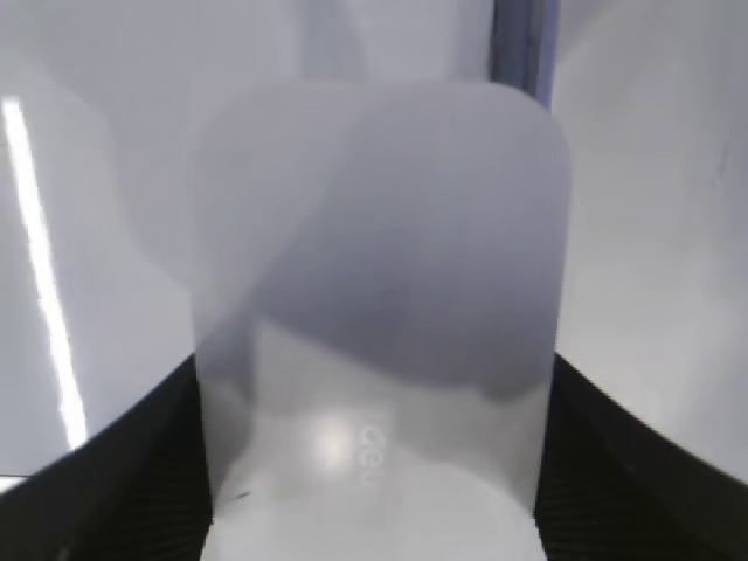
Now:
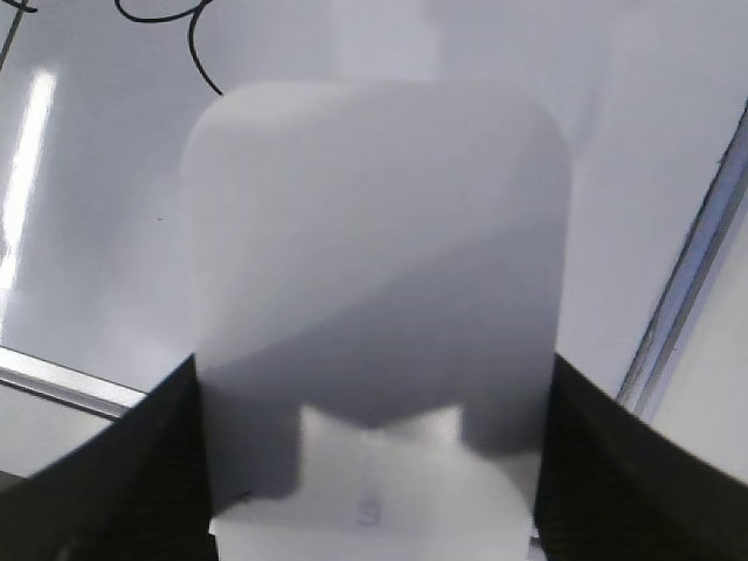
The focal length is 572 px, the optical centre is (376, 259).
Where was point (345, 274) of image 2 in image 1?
out of view
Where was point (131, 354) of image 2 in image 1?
out of view
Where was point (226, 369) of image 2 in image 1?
moved
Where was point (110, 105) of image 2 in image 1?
out of view
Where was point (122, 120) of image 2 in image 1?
out of view
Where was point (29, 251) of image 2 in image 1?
out of view
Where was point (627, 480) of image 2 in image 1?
on the gripper
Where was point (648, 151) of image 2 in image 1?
out of view
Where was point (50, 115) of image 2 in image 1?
out of view
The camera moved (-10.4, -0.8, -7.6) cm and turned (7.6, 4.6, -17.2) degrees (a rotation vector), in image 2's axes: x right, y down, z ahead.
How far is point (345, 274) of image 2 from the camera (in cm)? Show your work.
Same point in image 1: out of view, so can't triangulate
Depth by eye ≈ 9.2 cm
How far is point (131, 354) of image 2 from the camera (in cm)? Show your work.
Same point in image 1: out of view, so can't triangulate
Depth by eye ≈ 30.1 cm
